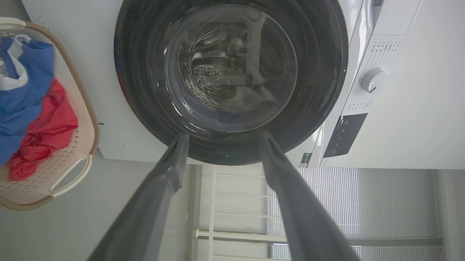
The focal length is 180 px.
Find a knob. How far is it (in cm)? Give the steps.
Location: (374, 79)
Endpoints: (366, 90), (381, 69)
Size in the image = √((381 − 366)² + (90 − 69)²) = 26 px
True size ≈ 5.6 cm
Depth = focal length × true size ÷ size in the image = 180 × 5.6 ÷ 26 = 38.8 cm
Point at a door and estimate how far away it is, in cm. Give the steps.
Location: (145, 90)
Endpoints: (119, 82), (343, 82)
Size in the image = 343 − 119 = 224 px
True size ≈ 49.7 cm
Depth = focal length × true size ÷ size in the image = 180 × 49.7 ÷ 224 = 39.9 cm
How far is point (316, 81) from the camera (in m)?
0.385
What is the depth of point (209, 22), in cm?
38.1
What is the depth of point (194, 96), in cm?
49.7
